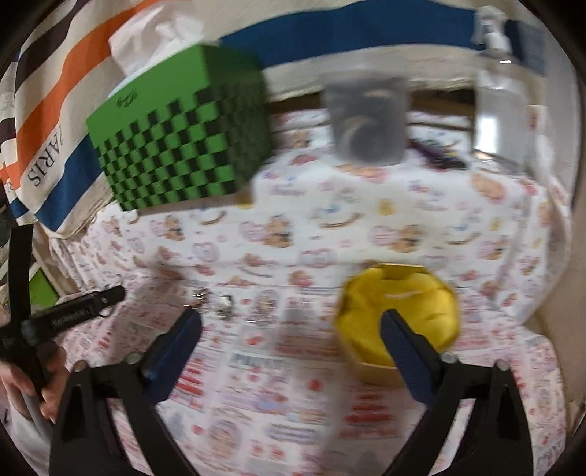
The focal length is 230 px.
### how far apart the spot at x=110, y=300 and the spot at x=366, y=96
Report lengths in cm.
approximately 30.7 centimeters

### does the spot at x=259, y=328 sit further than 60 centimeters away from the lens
no

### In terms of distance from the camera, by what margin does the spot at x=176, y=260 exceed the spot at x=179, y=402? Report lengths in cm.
approximately 11.8 centimeters

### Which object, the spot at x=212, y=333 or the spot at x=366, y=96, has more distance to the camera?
the spot at x=212, y=333

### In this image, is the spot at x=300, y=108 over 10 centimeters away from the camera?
yes

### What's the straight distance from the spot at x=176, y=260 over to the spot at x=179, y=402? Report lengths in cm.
approximately 18.6 centimeters

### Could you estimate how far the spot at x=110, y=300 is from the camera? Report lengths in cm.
approximately 17.2 centimeters

